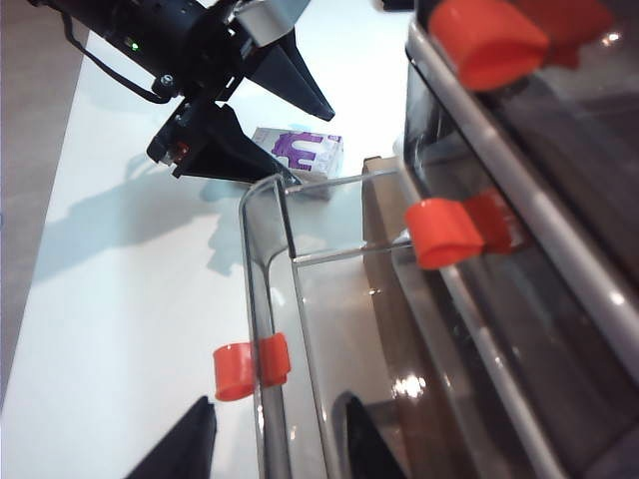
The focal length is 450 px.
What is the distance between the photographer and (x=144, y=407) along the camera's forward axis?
26.4 centimetres

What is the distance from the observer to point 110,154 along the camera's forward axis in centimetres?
42.6

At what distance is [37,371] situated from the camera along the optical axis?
0.928 feet

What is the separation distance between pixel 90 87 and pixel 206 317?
35.3 centimetres

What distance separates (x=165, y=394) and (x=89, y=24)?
0.23m

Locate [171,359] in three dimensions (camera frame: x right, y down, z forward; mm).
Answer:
(-96, 76, 283)

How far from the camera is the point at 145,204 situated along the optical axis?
1.239ft

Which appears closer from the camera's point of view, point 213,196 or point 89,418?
point 89,418

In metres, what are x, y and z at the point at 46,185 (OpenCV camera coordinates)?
(-0.979, -0.186, 1.603)

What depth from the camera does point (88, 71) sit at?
0.53 m

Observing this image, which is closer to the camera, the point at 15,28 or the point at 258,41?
the point at 258,41

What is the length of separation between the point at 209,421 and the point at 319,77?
1.485ft

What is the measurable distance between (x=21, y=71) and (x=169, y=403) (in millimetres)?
2496

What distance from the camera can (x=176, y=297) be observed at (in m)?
0.31

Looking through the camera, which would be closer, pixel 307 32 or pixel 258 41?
pixel 258 41

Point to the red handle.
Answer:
[251, 368]

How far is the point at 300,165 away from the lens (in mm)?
351

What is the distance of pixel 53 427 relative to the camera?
25.9cm
